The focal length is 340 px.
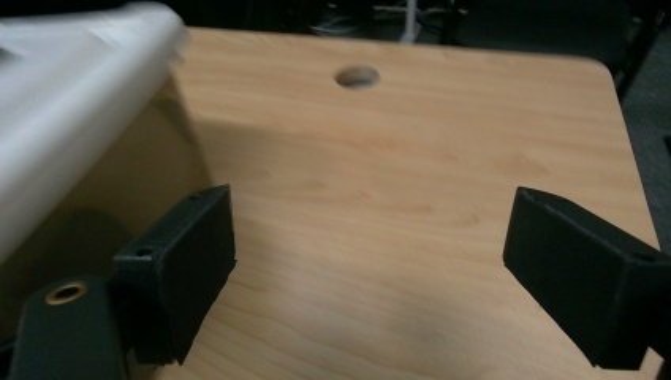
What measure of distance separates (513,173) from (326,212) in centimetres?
14.8

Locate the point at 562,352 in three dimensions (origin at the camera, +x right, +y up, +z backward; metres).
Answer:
(0.121, -0.085, -0.180)

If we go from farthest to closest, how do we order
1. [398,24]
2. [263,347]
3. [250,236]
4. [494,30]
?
[398,24] > [494,30] > [250,236] > [263,347]

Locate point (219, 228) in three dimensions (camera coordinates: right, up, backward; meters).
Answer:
(-0.029, -0.010, -0.087)

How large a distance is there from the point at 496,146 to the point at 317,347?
214 millimetres

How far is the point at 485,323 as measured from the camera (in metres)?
0.193

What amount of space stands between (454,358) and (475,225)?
92 millimetres

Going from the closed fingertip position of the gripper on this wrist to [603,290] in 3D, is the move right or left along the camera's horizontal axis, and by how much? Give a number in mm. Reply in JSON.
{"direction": "right", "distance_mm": 44}

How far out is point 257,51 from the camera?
44.2cm

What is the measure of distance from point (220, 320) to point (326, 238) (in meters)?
0.085

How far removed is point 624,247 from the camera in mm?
65

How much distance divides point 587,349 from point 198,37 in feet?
1.806

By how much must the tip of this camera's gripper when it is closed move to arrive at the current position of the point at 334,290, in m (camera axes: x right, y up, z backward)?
(-0.009, -0.054, -0.102)

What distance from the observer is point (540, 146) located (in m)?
0.283

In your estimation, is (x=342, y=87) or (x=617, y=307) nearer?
(x=617, y=307)

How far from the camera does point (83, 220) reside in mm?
145

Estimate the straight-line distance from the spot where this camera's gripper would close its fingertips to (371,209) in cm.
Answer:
14.4

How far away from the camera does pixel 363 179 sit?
10.85 inches

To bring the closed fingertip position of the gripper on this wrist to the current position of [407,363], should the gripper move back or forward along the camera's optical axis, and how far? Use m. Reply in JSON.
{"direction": "forward", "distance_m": 0.071}

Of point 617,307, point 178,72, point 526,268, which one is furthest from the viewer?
point 178,72

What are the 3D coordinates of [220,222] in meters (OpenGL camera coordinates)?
(-0.029, -0.008, -0.088)

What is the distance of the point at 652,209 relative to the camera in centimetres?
94.4

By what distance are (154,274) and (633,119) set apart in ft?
5.196

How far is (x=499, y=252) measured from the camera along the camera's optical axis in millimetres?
221

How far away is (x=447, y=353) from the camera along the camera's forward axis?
0.604 ft

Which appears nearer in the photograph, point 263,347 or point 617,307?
point 617,307

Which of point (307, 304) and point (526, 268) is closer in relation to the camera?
point (526, 268)
